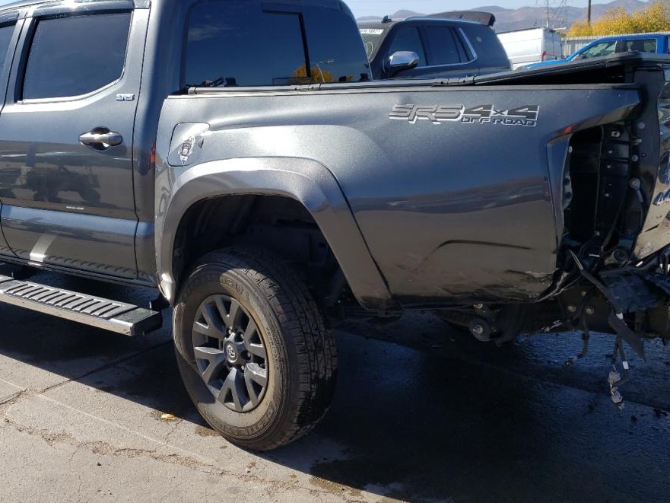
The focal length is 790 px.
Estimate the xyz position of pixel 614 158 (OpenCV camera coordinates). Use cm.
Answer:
(97, -32, 278)

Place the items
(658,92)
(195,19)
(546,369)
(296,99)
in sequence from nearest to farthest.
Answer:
(658,92) → (296,99) → (195,19) → (546,369)

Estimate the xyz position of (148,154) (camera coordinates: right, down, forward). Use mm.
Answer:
(-890, -461, 3692)

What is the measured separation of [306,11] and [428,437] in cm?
249

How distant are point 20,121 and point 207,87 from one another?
1.29 m

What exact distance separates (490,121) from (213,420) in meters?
1.91

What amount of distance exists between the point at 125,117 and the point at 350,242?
1.43m

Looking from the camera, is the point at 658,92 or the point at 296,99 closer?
the point at 658,92

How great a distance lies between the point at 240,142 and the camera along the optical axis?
3331 mm

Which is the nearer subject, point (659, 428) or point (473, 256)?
point (473, 256)

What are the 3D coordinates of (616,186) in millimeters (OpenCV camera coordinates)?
(976, -227, 2795)

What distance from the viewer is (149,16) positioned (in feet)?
12.4

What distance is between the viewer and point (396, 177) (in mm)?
2900

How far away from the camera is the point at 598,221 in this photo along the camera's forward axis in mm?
2850

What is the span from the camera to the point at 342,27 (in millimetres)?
4879

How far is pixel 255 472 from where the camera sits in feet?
11.5

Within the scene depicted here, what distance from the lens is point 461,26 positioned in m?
10.4

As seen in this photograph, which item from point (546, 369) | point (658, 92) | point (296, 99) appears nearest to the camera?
point (658, 92)

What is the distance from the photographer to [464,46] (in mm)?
10268

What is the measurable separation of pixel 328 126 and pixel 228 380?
1.29 meters

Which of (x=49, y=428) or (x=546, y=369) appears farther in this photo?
(x=546, y=369)

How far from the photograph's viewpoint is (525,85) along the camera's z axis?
2.73m

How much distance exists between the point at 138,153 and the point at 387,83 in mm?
1316
